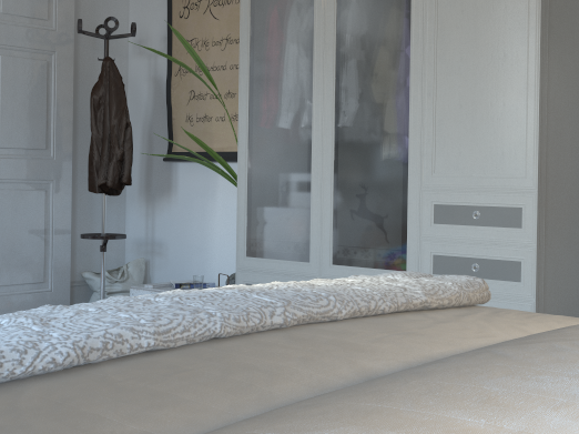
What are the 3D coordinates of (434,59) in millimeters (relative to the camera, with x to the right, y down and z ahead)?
(545, -595, 3708)

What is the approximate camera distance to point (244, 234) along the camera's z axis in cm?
435

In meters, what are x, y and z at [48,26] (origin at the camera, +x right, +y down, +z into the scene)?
(-1.34, -1.06, 5.40)

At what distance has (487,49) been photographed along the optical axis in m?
3.57

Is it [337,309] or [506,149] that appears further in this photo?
[506,149]

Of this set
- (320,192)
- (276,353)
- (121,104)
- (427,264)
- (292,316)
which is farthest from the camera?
(121,104)

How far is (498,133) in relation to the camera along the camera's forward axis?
3548 millimetres

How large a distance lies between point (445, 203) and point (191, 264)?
7.46 feet

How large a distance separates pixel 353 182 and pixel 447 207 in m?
2.61

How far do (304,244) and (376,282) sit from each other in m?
4.51

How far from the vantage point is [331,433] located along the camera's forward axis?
2.97 feet

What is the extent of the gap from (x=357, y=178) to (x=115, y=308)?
5.25 meters

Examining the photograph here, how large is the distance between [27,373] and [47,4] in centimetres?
447

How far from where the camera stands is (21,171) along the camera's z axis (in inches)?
209

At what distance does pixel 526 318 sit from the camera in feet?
6.46

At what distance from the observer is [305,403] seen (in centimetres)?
103

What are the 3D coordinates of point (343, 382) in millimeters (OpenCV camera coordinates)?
(69, 213, 1283)

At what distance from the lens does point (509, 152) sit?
3.52 m

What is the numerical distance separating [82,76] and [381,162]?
1.94m

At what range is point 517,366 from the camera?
1.10m

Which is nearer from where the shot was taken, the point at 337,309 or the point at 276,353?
the point at 276,353

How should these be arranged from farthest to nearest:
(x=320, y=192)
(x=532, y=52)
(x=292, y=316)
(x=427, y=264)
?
1. (x=320, y=192)
2. (x=427, y=264)
3. (x=532, y=52)
4. (x=292, y=316)

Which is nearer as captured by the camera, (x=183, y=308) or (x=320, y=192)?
(x=183, y=308)
